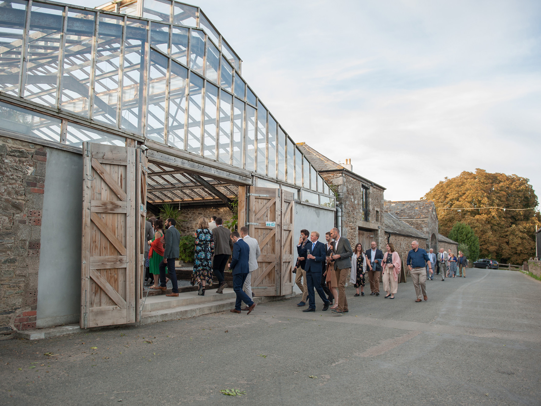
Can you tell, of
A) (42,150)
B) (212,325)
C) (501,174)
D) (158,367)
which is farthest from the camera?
(501,174)

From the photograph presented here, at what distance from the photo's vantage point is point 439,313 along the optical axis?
8.76 metres

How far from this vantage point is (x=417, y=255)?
1098 cm

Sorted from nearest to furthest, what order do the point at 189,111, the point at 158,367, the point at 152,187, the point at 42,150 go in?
1. the point at 158,367
2. the point at 42,150
3. the point at 189,111
4. the point at 152,187

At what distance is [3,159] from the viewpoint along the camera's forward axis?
534 centimetres

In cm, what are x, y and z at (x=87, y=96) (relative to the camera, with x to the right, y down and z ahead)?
(-316, -183, 659)

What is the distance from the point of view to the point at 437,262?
26018mm

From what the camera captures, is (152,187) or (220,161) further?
(152,187)

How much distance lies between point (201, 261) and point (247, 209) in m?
2.21

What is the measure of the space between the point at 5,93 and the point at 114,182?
193 centimetres

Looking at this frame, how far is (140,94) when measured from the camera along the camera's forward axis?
24.6ft

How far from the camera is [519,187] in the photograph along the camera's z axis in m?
45.5

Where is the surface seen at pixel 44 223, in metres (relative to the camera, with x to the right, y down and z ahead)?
(-3.42, 0.31, 5.78)

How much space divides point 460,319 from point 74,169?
25.5ft

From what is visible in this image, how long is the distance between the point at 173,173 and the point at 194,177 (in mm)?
791

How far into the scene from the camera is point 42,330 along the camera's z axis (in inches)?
216

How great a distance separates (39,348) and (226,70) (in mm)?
7673

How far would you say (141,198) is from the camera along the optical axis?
22.4 feet

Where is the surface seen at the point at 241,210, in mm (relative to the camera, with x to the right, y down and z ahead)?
(-799, 190, 10505)

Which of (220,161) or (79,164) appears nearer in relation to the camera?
(79,164)

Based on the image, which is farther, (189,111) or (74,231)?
(189,111)

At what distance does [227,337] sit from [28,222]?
338cm

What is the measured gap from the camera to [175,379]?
13.0 feet
